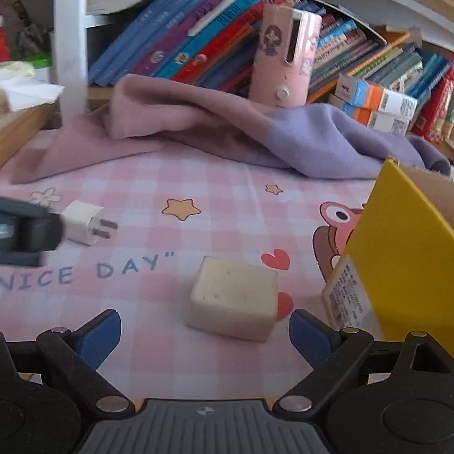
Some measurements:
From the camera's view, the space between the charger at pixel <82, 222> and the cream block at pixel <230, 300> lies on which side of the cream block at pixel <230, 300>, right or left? left
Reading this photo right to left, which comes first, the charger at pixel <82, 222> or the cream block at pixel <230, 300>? the cream block
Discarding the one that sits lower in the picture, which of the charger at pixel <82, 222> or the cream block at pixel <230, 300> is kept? the charger
